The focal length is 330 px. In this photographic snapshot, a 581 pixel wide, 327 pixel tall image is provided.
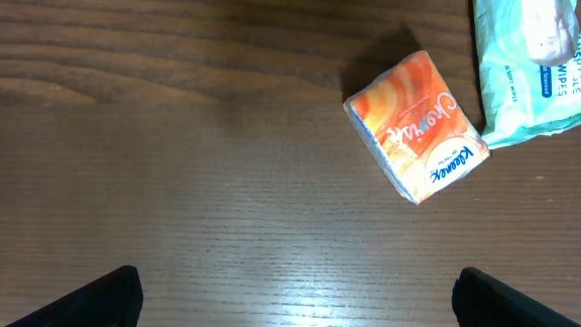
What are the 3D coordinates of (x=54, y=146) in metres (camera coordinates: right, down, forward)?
(-0.151, -0.011, 0.211)

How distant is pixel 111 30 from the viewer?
0.664ft

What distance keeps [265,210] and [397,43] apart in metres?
0.135

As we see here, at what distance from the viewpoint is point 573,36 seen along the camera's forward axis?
165mm

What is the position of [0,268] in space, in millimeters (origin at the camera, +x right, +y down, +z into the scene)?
(-195, 71, 221)

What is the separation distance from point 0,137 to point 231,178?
0.486ft

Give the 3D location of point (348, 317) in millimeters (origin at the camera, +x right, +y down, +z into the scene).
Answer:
(41, 108, 225)

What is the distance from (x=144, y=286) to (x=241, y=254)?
7.0cm

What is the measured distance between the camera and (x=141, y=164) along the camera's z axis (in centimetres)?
21.3

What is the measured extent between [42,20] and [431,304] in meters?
0.311

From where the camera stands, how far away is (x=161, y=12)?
0.201 m

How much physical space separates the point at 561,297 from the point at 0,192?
0.388m

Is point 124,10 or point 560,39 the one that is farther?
point 124,10

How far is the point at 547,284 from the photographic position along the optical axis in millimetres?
223

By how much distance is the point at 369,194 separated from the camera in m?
0.215

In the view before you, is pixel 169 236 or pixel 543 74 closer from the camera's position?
pixel 543 74

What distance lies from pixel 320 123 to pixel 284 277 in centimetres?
10.6

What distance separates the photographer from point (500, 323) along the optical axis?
7.3 cm

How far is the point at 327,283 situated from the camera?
8.76 inches

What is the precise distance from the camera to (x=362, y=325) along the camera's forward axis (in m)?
0.226
